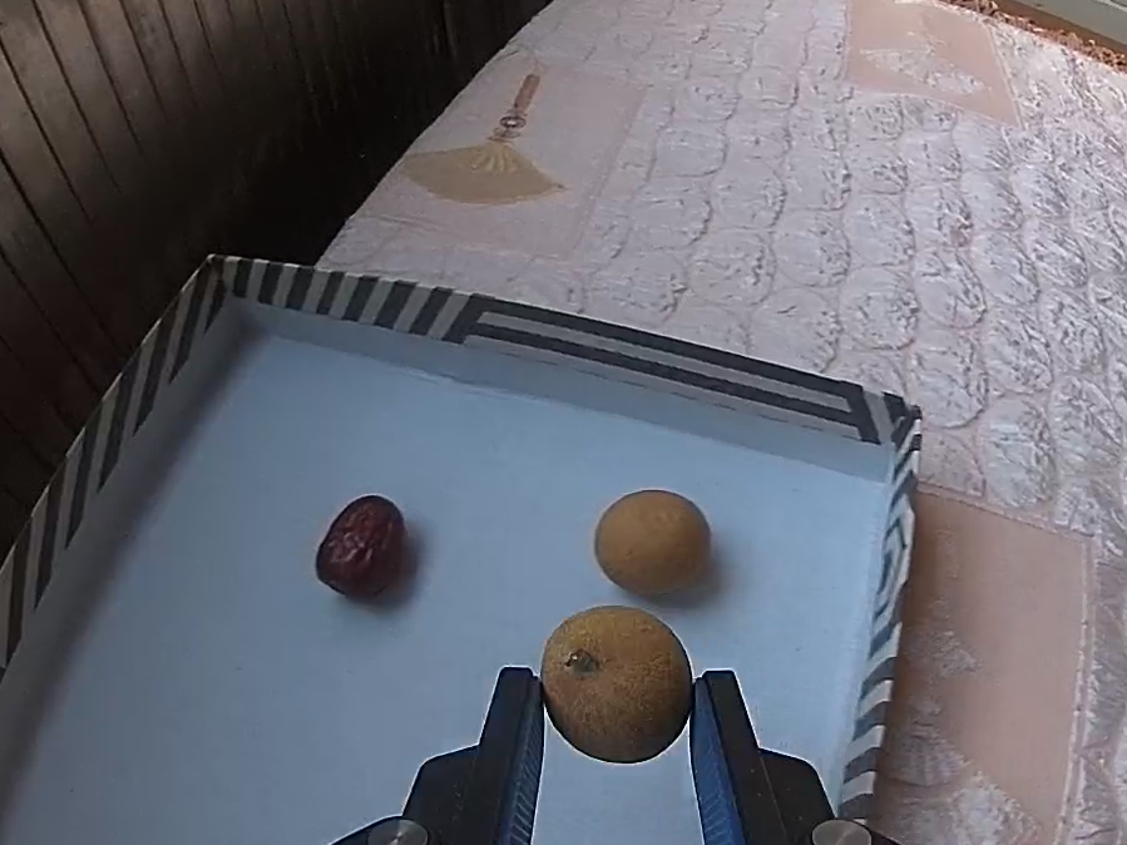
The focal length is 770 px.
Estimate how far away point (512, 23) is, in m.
0.60
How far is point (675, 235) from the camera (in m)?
0.27
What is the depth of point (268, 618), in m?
0.20
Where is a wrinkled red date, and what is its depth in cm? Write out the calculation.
Pixel: (360, 557)
Opposite edges: (341, 592), (390, 503)
Apparent span = sqrt((390 - 341)^2 + (592 - 503)^2) = 102 px
Real span ≈ 2.6 cm
Depth = focal length * real span / apparent span = 770 * 2.6 / 102 = 19.6 cm
